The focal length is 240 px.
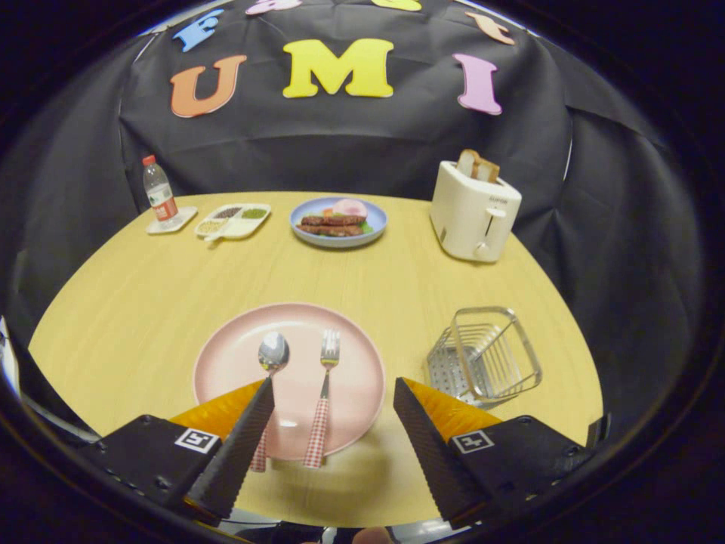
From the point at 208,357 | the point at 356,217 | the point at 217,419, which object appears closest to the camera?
the point at 217,419

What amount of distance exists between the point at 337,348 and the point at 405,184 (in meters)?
0.68

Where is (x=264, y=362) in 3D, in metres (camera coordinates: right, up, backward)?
(-0.102, -0.111, -0.228)

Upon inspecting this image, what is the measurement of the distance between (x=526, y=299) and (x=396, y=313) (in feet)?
0.86

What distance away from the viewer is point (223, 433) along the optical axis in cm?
6.6

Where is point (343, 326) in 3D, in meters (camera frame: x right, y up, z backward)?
(-0.021, -0.072, -0.274)

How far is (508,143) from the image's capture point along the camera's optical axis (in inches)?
24.73

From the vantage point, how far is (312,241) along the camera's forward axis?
42.9cm

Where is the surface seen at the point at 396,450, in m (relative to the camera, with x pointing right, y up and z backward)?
(0.039, -0.194, -0.168)

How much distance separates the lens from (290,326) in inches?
11.00

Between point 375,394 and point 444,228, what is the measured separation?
0.37m

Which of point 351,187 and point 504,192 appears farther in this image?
point 351,187

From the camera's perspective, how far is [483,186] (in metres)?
0.35

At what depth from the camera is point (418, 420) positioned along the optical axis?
0.09 metres

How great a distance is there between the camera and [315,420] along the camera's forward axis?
173 millimetres

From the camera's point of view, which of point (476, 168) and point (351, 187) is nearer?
point (476, 168)

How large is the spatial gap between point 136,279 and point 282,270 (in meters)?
0.31

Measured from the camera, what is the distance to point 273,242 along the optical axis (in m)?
0.45

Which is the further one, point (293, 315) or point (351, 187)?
point (351, 187)

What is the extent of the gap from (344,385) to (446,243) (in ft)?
1.15

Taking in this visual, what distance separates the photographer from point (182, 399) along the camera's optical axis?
17.5 centimetres

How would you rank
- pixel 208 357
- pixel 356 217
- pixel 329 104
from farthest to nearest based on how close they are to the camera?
1. pixel 329 104
2. pixel 356 217
3. pixel 208 357

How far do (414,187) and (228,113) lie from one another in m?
0.71
